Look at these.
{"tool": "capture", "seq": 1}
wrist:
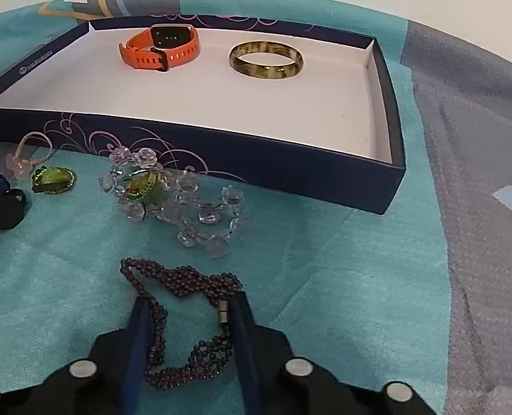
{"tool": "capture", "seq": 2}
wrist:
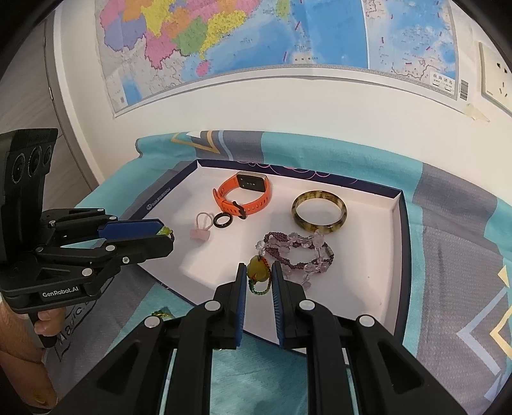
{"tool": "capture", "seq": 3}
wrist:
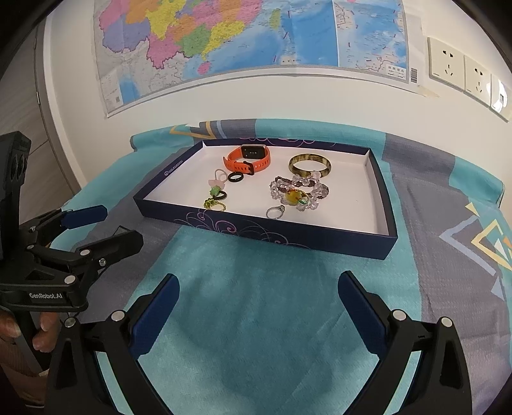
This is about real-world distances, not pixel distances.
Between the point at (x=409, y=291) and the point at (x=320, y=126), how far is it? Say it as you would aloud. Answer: three hundred six millimetres
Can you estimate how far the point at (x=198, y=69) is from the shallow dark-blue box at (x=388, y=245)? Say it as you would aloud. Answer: four hundred sixty-nine millimetres
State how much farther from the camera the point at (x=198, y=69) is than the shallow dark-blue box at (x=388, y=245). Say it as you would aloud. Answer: one hundred ninety millimetres
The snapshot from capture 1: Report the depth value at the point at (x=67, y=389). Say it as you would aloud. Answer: fifty-eight millimetres
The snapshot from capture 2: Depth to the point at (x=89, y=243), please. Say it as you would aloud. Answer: two hundred thirty-five millimetres
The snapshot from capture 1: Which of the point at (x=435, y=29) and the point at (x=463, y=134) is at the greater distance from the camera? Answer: the point at (x=435, y=29)
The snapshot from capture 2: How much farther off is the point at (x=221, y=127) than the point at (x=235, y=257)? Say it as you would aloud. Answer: one hundred fifty-eight millimetres
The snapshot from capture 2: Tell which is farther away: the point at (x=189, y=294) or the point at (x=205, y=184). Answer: the point at (x=205, y=184)
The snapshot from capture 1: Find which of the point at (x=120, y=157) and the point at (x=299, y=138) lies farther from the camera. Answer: the point at (x=299, y=138)
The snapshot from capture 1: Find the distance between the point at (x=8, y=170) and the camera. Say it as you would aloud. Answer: one hundred seventy-four millimetres
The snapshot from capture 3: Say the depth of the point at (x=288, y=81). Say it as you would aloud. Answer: two hundred ninety-five millimetres
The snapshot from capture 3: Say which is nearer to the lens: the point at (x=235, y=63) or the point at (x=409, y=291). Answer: the point at (x=409, y=291)
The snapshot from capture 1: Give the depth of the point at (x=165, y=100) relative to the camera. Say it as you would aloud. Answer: two hundred twenty-four millimetres
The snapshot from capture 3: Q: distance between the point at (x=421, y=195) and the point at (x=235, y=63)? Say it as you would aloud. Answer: four hundred two millimetres
